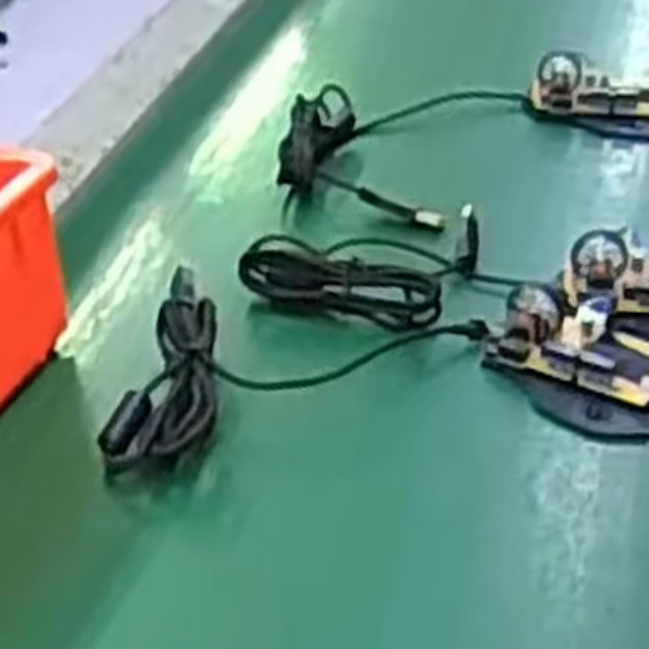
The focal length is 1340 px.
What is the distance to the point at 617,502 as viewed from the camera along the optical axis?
512 mm

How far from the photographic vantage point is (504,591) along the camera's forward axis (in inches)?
20.01

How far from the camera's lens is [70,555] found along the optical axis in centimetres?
50.3

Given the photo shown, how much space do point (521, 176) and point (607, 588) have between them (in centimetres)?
28.0

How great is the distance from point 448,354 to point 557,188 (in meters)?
0.167

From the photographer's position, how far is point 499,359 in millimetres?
571

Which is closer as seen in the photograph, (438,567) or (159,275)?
(438,567)

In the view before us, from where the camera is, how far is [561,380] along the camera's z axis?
559mm

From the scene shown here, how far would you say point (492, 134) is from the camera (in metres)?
0.772

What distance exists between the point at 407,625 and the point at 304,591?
0.042m

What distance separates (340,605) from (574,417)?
12.3 cm

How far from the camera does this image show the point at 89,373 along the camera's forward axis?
23.62 inches

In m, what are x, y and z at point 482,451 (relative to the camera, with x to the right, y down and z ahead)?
(0.063, 0.051, 0.532)

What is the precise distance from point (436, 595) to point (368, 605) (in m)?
0.027

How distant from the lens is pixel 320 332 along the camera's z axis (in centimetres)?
61.3

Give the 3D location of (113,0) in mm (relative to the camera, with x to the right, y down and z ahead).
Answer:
(-145, -224, 991)

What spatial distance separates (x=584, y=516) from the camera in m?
0.509

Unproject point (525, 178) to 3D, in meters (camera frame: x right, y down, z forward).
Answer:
(0.107, -0.077, 0.719)

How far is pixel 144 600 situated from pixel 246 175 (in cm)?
28.0
